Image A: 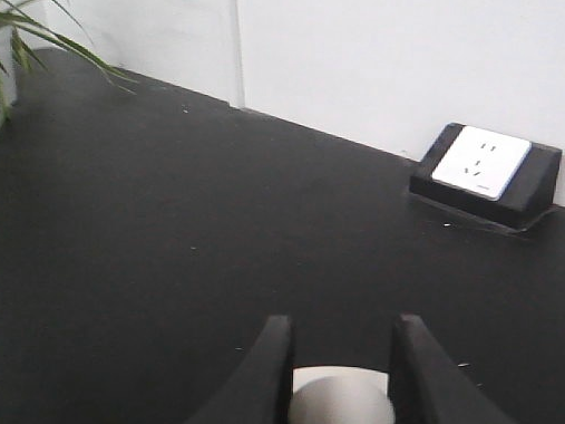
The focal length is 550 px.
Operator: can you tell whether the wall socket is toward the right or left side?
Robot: Right.
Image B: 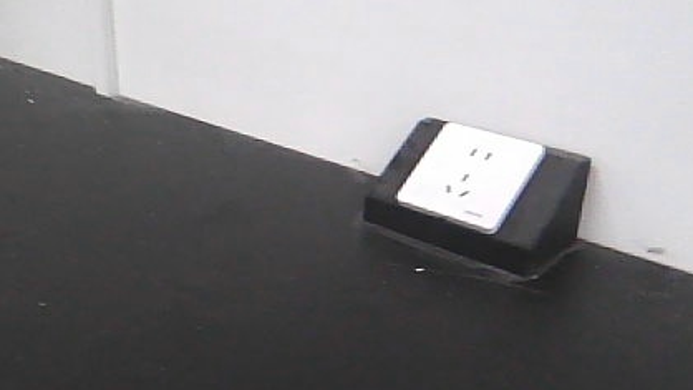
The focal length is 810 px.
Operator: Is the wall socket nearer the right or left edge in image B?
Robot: Right.
